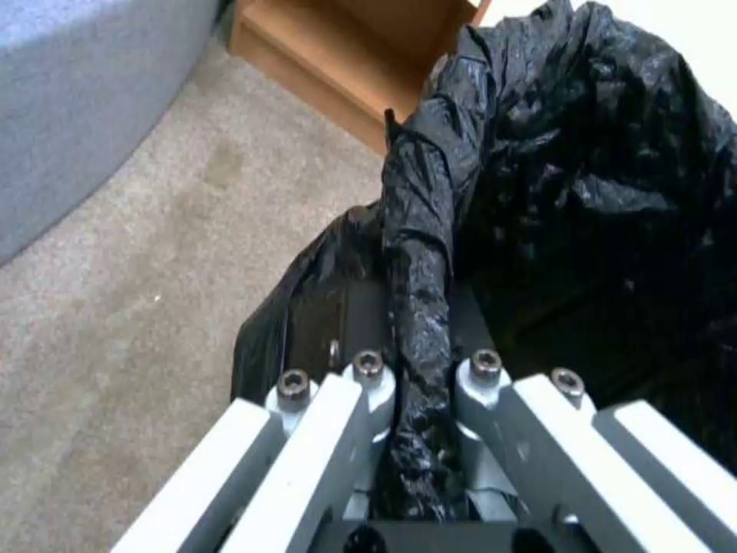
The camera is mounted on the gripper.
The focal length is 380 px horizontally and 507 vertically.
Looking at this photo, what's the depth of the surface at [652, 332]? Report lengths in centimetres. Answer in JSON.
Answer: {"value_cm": 20.4}
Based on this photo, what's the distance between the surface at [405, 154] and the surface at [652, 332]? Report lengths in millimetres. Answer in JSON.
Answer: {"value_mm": 174}
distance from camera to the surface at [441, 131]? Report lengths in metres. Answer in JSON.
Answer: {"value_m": 0.125}
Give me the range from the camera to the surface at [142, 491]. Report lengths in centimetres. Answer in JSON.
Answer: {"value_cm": 33.6}
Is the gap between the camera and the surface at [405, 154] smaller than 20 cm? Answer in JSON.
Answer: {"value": true}
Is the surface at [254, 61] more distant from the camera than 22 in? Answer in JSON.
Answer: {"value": true}
